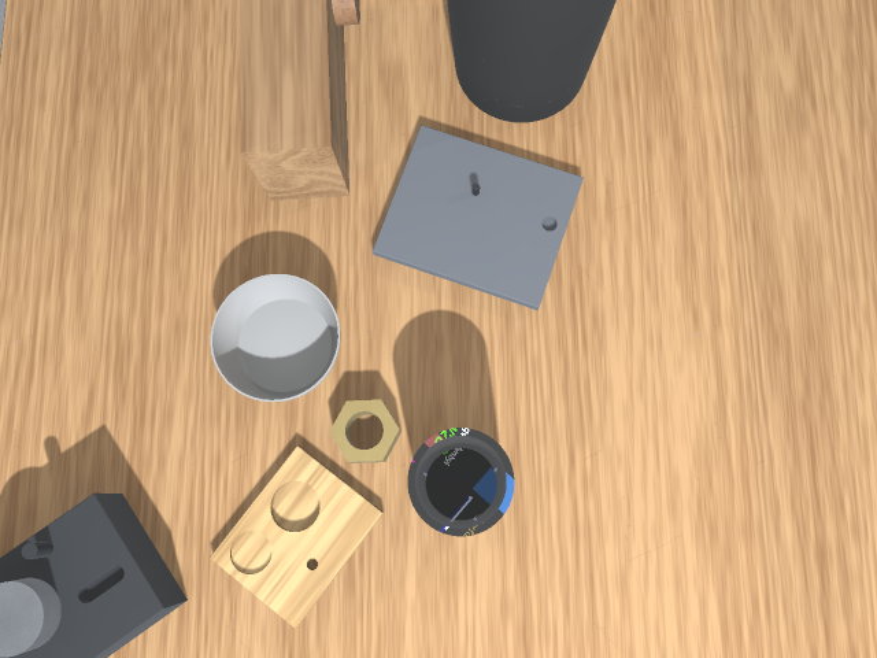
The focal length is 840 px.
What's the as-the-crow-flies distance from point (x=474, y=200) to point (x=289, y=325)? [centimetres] approximately 15.0 cm
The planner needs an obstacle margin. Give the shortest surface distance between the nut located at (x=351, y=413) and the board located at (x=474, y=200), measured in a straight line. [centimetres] approximately 9.3 cm
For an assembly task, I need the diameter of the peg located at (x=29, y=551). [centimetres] approximately 0.9 cm
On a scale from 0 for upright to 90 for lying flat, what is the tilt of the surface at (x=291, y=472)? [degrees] approximately 90 degrees
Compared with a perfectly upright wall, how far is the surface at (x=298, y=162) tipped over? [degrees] approximately 0 degrees
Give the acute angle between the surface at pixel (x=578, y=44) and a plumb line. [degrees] approximately 3 degrees
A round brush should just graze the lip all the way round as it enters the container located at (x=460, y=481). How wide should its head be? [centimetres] approximately 5.1 cm
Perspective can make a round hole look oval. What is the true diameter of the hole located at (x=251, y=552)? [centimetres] approximately 2.7 cm
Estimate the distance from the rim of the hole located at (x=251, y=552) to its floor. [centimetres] approximately 0.3 cm
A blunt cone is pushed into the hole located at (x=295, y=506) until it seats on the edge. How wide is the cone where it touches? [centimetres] approximately 3.2 cm
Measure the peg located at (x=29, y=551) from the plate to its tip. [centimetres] approximately 1.9 cm
